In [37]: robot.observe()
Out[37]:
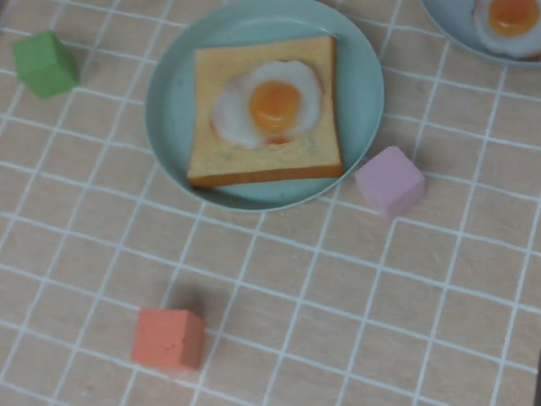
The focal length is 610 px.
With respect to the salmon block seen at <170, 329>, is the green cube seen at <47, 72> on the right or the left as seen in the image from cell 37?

left

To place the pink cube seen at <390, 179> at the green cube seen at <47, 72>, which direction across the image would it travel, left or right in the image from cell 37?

left

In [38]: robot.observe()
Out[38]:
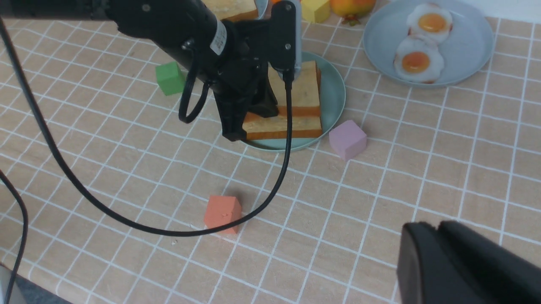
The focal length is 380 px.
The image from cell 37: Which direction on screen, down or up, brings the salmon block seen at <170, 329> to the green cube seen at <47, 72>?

up

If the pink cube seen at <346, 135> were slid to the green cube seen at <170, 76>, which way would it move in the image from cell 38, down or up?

up

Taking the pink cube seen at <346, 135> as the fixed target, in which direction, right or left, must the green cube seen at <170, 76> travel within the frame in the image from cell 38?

right

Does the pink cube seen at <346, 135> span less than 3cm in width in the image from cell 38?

Nope

